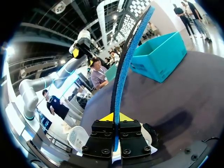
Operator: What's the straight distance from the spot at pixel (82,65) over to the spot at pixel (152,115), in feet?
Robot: 20.3 feet
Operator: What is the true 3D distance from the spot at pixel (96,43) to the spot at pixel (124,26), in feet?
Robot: 11.3 feet
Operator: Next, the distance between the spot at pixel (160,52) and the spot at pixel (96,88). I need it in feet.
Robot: 5.1 feet
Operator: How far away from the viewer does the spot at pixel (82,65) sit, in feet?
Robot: 17.6 feet
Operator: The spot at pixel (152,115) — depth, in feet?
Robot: 0.7 feet
